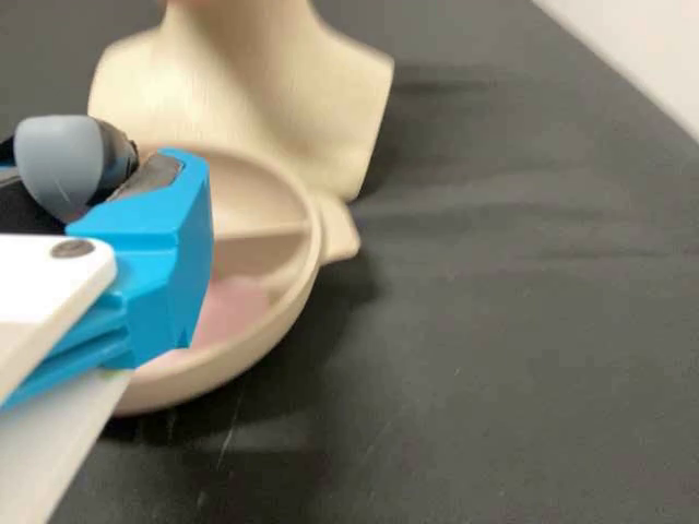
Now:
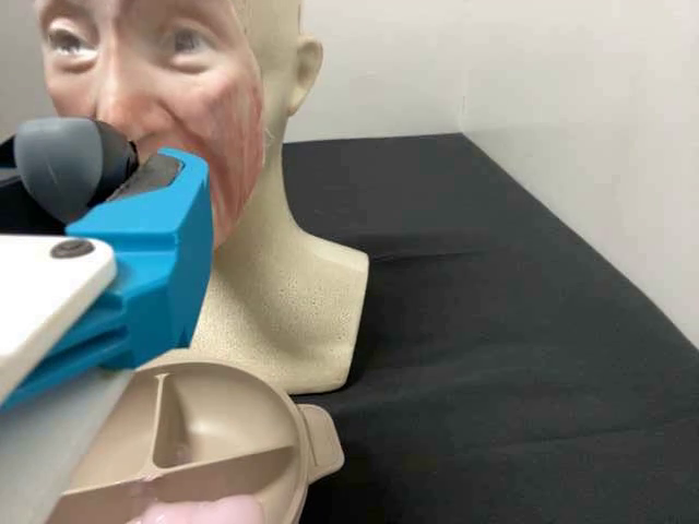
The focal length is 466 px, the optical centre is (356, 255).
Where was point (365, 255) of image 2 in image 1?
[390, 61]
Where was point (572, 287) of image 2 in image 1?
[612, 124]
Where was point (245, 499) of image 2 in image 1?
[250, 282]
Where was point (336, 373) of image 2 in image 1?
[350, 180]
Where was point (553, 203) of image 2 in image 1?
[600, 41]
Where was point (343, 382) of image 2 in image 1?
[357, 190]
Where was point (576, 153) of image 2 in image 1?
out of view
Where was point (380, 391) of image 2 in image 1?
[395, 205]
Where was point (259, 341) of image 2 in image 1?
[265, 138]
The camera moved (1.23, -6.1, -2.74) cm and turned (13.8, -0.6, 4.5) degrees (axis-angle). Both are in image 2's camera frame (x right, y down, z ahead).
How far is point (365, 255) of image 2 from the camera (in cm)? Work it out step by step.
Match in image 1: (390, 61)
Lens distortion: small
Corrected for the turn = (390, 61) rotated by (-13.8, 0.6, -4.5) degrees = (382, 181)
Disparity in y = 181 − 255 = -74 px
Pixels from centre = 181 − 255 = -74 px
Depth = (focal length × move down − pixels from centre × move ahead) ÷ disparity = (466 × (-6.1) − (-74) × (-2.74)) ÷ (-74) = (-2842.6 − 202.76) ÷ (-74) = -3045.36 ÷ (-74) = 41.2 cm
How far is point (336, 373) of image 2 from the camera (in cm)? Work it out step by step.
Match in image 1: (350, 180)
Lens distortion: small
Corrected for the turn = (350, 180) rotated by (-13.8, 0.6, -4.5) degrees = (354, 293)
Disparity in y = 293 − 373 = -80 px
Pixels from centre = 293 − 255 = 38 px
Depth = (focal length × move down − pixels from centre × move ahead) ÷ disparity = (466 × (-6.1) − 38 × (-2.74)) ÷ (-80) = (-2842.6 − (-104.12)) ÷ (-80) = -2738.48 ÷ (-80) = 34.2 cm
